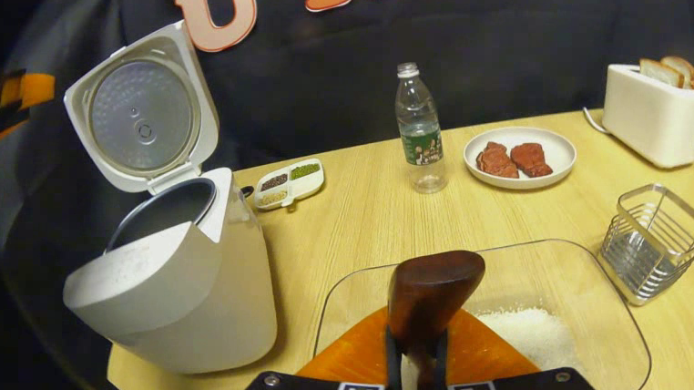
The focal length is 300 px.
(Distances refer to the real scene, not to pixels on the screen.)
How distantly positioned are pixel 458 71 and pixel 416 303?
697 mm

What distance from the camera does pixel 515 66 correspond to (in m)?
0.564

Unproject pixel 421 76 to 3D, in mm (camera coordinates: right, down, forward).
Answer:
(172, -330, 647)

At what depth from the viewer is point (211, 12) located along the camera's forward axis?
62.6cm

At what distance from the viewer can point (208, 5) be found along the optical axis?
0.611 meters

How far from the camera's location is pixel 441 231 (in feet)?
1.252

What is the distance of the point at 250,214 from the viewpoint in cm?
41.1

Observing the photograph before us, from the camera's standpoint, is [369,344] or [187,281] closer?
[369,344]

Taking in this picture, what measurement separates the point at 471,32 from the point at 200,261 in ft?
2.334

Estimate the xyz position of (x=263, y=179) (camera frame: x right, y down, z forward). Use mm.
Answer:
(-210, -42, 710)

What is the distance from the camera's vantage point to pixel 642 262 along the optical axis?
6.60 inches

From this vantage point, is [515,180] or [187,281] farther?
[515,180]

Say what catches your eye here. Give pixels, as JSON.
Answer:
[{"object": "rice dish", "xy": [603, 317]}]

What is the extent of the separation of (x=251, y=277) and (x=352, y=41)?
621 millimetres

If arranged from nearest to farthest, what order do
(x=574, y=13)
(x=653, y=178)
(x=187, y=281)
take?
(x=187, y=281) → (x=653, y=178) → (x=574, y=13)

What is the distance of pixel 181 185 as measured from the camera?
0.401 m

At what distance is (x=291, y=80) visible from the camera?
73.0cm

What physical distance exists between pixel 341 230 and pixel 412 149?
0.589 ft
